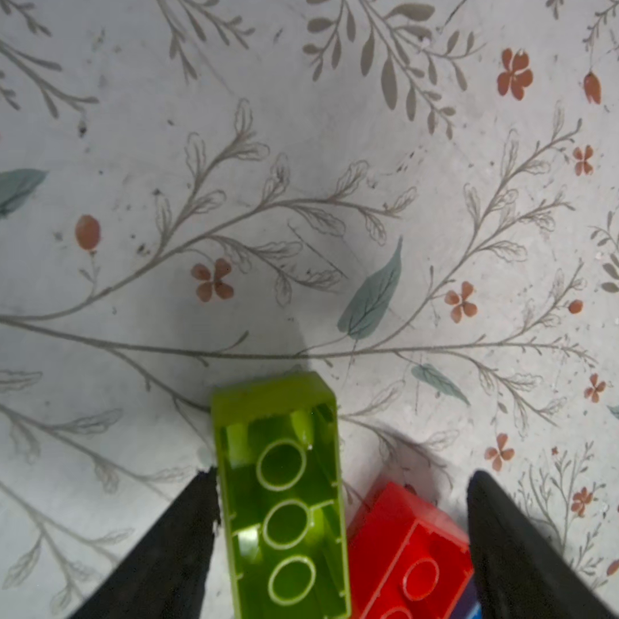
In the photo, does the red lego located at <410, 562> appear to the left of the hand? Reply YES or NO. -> NO.
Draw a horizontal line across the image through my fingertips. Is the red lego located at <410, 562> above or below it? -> Below.
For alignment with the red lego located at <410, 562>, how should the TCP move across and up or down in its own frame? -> 2.2 cm to the right, then 4.0 cm down.
